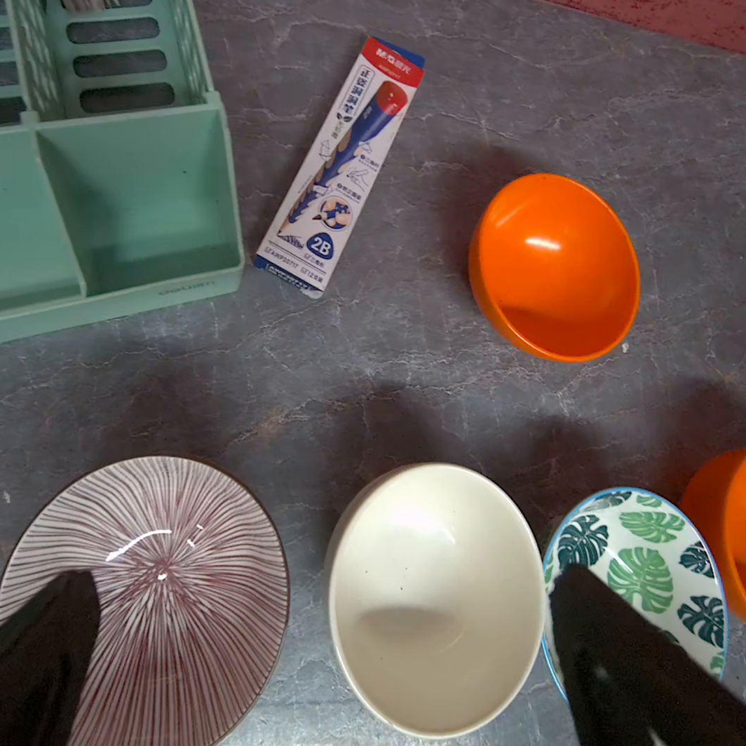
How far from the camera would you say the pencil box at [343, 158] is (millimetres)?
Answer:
316 mm
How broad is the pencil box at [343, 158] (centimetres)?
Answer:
4.7 cm
